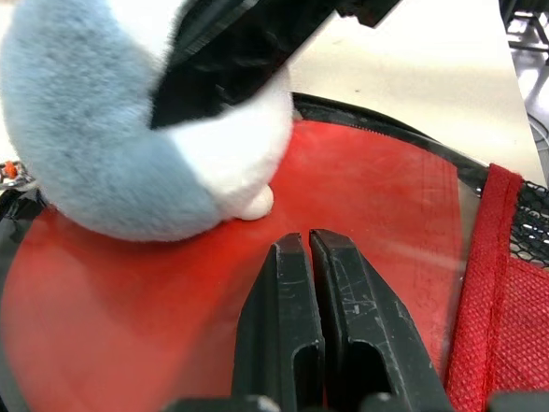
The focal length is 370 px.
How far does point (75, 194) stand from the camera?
0.09 metres

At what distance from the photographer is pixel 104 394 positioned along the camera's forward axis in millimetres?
86

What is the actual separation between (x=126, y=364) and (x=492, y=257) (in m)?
0.11

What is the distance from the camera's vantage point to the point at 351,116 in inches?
6.15

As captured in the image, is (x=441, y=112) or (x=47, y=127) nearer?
(x=47, y=127)

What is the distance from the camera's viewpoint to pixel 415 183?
0.436 feet

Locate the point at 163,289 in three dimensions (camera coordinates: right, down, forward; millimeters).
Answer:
(-31, 23, 103)

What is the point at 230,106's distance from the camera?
0.302 feet

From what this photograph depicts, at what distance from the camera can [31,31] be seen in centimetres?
7.5

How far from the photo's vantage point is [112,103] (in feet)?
0.26

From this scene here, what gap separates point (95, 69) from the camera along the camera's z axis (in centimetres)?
7.7

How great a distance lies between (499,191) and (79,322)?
0.14 meters

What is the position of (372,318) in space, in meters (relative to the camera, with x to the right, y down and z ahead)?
(0.017, 0.020, 0.064)

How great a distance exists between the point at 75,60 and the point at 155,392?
77mm

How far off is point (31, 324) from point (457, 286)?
0.12 metres

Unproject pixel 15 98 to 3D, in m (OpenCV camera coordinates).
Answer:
(-0.056, -0.023, 0.079)

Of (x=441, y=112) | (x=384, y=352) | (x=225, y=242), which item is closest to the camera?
(x=384, y=352)

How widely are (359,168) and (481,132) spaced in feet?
0.28

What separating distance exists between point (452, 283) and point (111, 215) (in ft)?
0.32

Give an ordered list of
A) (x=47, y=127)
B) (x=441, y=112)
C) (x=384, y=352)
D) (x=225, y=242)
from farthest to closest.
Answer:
1. (x=441, y=112)
2. (x=225, y=242)
3. (x=47, y=127)
4. (x=384, y=352)

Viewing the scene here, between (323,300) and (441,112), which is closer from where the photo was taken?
(323,300)

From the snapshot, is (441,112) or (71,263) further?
(441,112)

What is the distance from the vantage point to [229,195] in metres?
0.10
